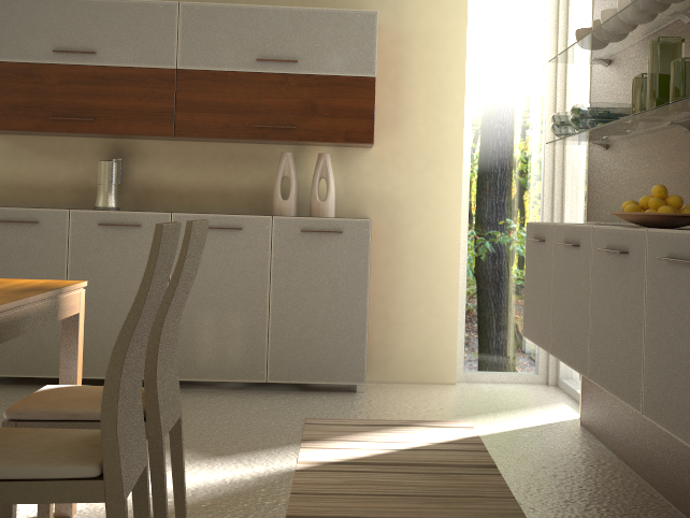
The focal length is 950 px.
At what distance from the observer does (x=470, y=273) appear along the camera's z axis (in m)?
6.06

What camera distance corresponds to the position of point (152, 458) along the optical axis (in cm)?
279

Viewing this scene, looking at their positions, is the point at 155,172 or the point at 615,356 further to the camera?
the point at 155,172

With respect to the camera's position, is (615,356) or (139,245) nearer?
(615,356)

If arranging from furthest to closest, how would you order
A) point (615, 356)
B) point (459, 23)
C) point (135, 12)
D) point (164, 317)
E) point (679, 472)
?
point (459, 23), point (135, 12), point (679, 472), point (615, 356), point (164, 317)

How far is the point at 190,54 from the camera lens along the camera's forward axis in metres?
5.51

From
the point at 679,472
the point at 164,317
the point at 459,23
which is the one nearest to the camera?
the point at 164,317

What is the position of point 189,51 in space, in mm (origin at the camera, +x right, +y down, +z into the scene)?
(-900, -1206, 5513)

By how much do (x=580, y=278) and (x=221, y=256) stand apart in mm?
2533

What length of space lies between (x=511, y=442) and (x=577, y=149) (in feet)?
6.62

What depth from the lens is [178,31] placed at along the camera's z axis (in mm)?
5509

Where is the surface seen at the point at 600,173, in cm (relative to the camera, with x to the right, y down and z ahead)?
(125, -42, 461)

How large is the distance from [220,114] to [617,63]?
2320mm

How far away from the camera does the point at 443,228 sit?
233 inches

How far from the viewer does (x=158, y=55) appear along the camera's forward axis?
5515 millimetres

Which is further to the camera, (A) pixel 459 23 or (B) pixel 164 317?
(A) pixel 459 23

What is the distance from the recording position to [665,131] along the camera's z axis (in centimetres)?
368

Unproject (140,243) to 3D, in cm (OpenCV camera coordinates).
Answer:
(-118, -9, 557)

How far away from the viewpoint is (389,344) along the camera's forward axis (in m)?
5.95

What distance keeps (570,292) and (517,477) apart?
2.58 feet

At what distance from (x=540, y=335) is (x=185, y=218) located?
2.27 m

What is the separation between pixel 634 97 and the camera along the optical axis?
343cm

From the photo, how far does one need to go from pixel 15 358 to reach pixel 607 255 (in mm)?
3677
